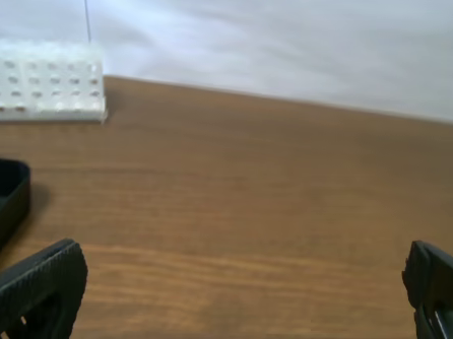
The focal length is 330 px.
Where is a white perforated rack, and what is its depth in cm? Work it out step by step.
Location: (3, 79)
Opposite edges: (13, 40), (15, 119)
Apparent size = √((15 − 13)² + (119 − 40)²) = 79 px
Actual size ≈ 9.6 cm
Distance from the camera = focal length × actual size ÷ apparent size = 330 × 9.6 ÷ 79 = 40.1 cm
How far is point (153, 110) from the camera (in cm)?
51.4
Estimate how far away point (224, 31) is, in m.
0.56
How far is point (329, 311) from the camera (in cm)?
28.1
